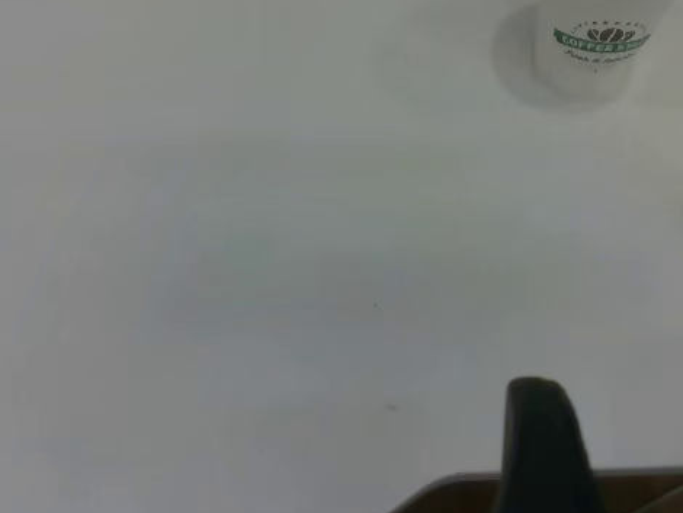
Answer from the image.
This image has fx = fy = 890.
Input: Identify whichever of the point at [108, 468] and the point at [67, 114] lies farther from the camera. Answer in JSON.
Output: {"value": "point at [67, 114]"}
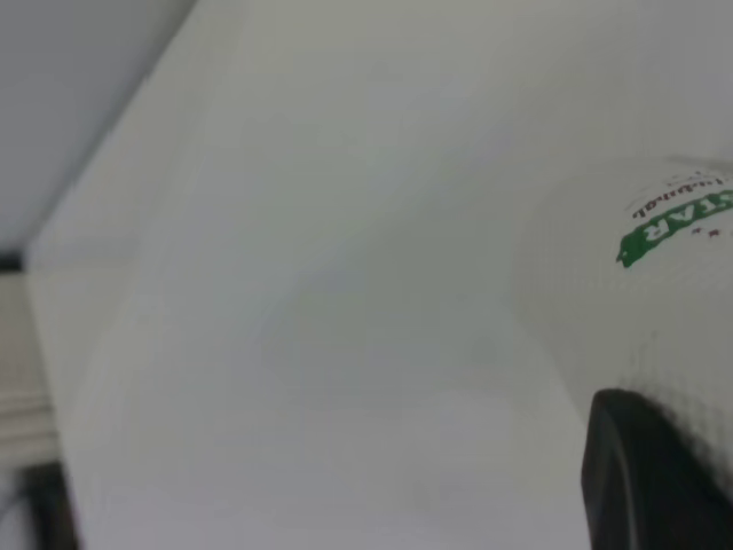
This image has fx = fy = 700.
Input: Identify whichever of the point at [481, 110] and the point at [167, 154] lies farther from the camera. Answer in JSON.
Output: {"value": "point at [167, 154]"}
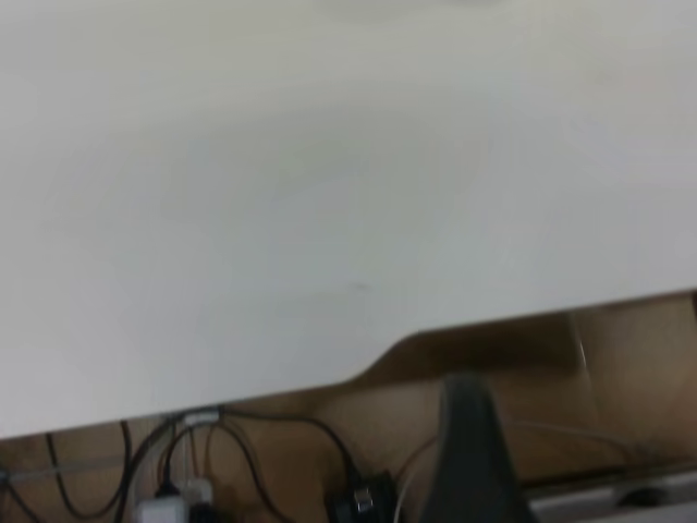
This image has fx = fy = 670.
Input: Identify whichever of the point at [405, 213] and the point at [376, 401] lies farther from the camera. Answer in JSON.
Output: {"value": "point at [376, 401]"}
